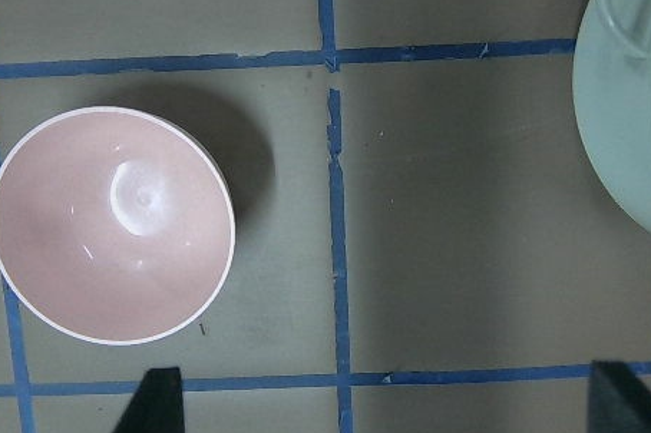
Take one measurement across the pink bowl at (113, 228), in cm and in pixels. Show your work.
Actual size ≈ 14.6 cm
Edges: (111, 108), (111, 343)
Size in the image = 343 - 108 = 235 px
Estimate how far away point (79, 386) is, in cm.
49.3
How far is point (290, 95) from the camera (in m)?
0.45
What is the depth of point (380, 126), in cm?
45.6
